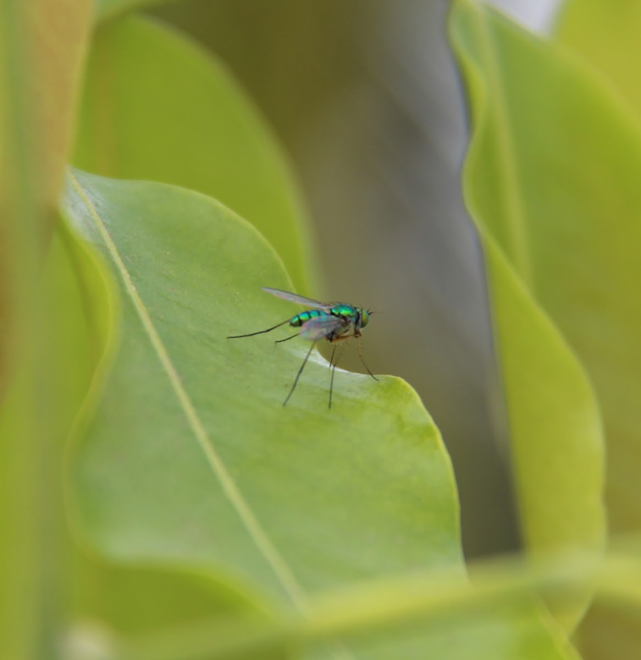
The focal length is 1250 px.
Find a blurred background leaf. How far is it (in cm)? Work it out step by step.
Location: (187, 132)
Edges: (92, 47), (313, 268)
Span in the image = √((313 − 92)² + (268 − 47)²) = 313 px
Actual span ≈ 2.2 cm
Depth = focal length × actual span / span in the image = 1250 × 2.2 / 313 = 8.8 cm
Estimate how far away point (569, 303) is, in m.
0.084
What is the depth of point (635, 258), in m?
0.082
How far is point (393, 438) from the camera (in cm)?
5.5
